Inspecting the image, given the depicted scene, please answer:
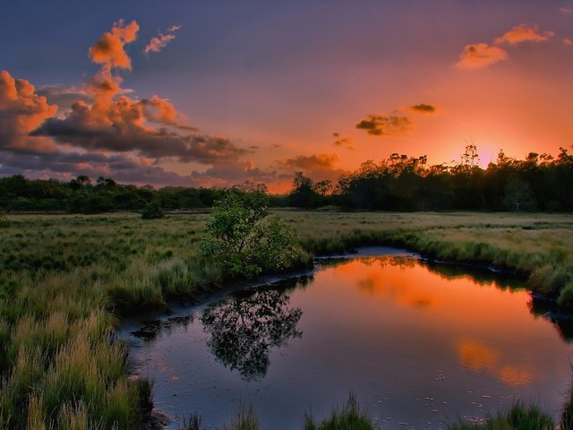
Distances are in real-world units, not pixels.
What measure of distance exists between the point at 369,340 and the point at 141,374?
586 centimetres

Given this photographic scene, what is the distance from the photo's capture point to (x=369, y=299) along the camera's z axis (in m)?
15.9

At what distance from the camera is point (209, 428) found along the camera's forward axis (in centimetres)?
649

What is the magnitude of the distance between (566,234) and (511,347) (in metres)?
25.0

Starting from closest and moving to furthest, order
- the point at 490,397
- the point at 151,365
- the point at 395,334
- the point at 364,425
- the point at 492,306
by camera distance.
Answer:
the point at 364,425
the point at 490,397
the point at 151,365
the point at 395,334
the point at 492,306

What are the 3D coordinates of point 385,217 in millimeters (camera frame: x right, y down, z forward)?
(15655, 354, 64125)

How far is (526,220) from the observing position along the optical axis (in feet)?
173

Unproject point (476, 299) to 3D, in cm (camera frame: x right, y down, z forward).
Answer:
(747, 332, 1591)

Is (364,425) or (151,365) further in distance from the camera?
(151,365)

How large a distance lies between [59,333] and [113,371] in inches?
74.9

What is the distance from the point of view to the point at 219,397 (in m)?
7.68

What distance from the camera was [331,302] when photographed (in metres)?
15.4

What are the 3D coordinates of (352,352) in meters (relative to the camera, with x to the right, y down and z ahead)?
(1.64, 3.42, 10.07)

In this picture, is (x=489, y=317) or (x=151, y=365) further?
(x=489, y=317)

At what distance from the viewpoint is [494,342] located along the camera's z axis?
10.9 metres

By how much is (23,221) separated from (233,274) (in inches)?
1510

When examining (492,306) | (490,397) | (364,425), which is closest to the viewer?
(364,425)

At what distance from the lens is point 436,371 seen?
29.1 feet

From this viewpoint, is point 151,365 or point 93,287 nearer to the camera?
point 151,365

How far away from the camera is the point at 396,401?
24.5ft

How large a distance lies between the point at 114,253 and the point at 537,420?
18394mm

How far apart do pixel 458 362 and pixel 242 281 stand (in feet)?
33.9

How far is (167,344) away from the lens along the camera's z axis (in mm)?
10445
